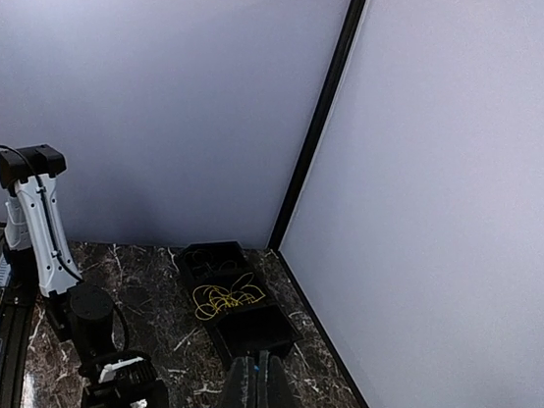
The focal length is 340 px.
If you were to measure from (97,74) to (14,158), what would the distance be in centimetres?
38.6

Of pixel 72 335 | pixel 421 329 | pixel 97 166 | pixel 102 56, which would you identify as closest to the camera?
pixel 72 335

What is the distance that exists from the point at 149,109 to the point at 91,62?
19.4 centimetres

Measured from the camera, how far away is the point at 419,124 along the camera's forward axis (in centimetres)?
64.5

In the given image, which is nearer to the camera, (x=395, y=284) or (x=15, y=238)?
(x=15, y=238)

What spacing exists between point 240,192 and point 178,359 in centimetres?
53.5

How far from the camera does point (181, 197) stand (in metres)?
0.957

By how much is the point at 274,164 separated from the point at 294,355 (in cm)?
55.2

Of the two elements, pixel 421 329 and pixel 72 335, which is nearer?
pixel 72 335

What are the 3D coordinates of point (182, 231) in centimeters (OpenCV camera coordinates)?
(-27.8, 8.7, 101.9)

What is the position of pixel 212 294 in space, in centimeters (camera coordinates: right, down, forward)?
(-14.6, 22.6, 80.9)

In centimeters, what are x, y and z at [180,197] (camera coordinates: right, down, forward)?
(-26.7, -1.8, 95.7)

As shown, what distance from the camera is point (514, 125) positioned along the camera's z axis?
1.471ft

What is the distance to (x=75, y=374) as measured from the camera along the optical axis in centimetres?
52.1

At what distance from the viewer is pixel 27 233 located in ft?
1.784

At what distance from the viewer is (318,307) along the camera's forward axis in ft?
3.015

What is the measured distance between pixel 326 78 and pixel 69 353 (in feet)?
3.116

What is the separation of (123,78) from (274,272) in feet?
2.286

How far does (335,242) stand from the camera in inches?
34.75

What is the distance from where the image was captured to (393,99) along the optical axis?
717mm

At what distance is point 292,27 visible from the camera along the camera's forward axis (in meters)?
0.808

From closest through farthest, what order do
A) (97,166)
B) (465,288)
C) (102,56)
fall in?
(465,288)
(102,56)
(97,166)

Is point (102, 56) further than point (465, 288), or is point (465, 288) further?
point (102, 56)
